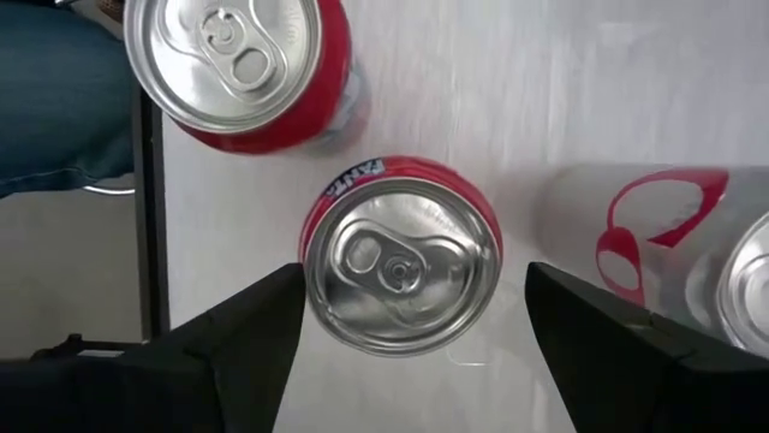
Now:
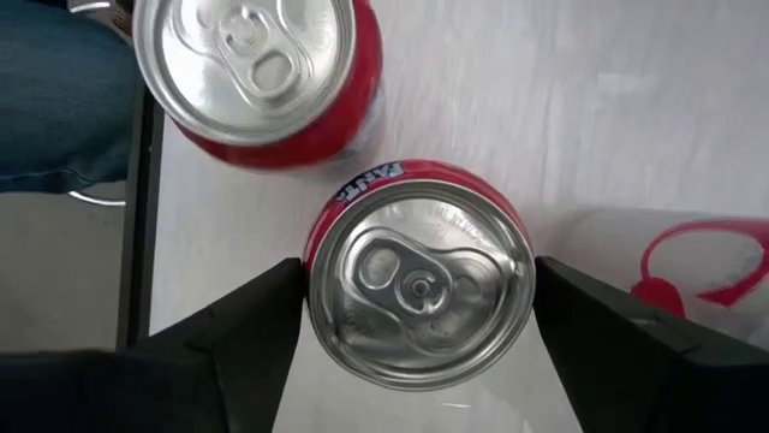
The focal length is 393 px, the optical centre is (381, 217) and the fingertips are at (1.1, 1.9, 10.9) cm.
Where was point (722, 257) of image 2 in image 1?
[671, 204]
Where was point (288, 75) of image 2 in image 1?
[265, 68]
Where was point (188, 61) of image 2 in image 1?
[176, 64]
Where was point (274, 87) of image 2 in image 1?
[254, 80]
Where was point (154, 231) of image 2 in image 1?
[164, 216]
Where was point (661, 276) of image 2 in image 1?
[622, 225]
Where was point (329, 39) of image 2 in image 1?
[299, 32]
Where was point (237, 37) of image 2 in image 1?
[217, 37]
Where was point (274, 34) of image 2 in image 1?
[249, 32]
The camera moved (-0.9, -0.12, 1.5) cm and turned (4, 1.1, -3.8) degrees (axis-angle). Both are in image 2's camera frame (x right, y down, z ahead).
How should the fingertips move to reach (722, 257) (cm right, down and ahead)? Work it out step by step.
Match in image 1: (671, 204)
Lens distortion: small
With the camera's turn undone = (671, 204) rotated by (-4, -1.1, 3.8) degrees = (659, 250)
Parallax in x = 659 - 722 = -63 px
Pixels from centre = 659 - 381 = 278 px
Depth = (focal length * move right - pixels from centre * move ahead) / parallax = (393 * (-0.9) - 278 * 1.5) / (-63) = (-353.7 - 417) / (-63) = -770.7 / (-63) = 12.2 cm
Right of the camera ~ 10.8 cm
Down from the camera ~ 1.3 cm
Offset = (right, down, depth) - fingertips = (10.8, 1.3, 12.2) - (1.1, 1.9, 10.9) = (9.7, -0.6, 1.3) cm
Between the fingers? no
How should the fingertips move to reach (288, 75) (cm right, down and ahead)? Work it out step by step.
Match in image 1: (265, 68)
Lens distortion: small
With the camera's turn undone = (265, 68) rotated by (-4, -1.1, 3.8) degrees = (269, 90)
Parallax in x = 269 - 288 = -19 px
Pixels from centre = 269 - 381 = -112 px
Depth = (focal length * move right - pixels from centre * move ahead) / parallax = (393 * (-0.9) - (-112) * 1.5) / (-19) = (-353.7 - (-168)) / (-19) = -185.7 / (-19) = 9.8 cm
Right of the camera = (x - centre x) * depth / focal length = (288 - 381) * 9.8 / 393 = -2.3 cm
Down from the camera = (y - centre y) * depth / focal length = (75 - 217) * 9.8 / 393 = -3.5 cm
Offset = (right, down, depth) - fingertips = (-2.3, -3.5, 9.8) - (1.1, 1.9, 10.9) = (-3.4, -5.4, -1.1) cm
Between the fingers? no
